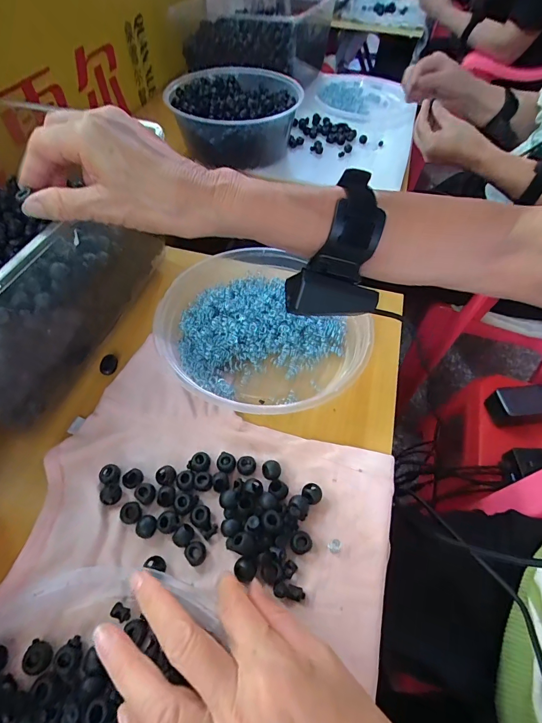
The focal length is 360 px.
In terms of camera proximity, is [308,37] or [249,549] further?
[308,37]

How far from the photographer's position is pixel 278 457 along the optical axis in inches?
12.00

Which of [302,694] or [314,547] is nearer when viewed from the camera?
[302,694]

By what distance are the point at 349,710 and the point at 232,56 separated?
3.201 feet

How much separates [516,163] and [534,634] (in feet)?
1.978

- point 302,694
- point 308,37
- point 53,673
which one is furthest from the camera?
point 308,37

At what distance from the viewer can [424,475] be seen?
622mm

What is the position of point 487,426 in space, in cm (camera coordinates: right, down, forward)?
(40.2, 12.1, 66.8)

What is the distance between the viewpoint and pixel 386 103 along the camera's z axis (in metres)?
0.773

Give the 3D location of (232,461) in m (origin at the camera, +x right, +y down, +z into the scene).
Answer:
(-0.031, 0.082, 0.294)

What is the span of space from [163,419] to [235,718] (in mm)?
215

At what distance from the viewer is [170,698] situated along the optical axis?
15.9 centimetres

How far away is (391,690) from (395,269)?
40.4 centimetres

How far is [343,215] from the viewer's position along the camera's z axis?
0.242 metres

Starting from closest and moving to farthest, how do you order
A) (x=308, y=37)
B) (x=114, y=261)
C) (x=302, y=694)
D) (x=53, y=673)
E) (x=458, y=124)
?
(x=302, y=694) → (x=53, y=673) → (x=114, y=261) → (x=458, y=124) → (x=308, y=37)

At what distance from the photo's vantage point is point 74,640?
9.01 inches

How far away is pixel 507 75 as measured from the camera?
1.046 meters

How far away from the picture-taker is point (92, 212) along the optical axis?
0.234 meters

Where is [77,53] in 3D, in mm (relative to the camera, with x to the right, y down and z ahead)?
(-319, -509, 596)

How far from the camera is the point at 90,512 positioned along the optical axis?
273 millimetres

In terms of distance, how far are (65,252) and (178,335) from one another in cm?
12.1

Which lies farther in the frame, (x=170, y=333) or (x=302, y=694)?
(x=170, y=333)

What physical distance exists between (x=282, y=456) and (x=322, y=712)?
0.542 ft
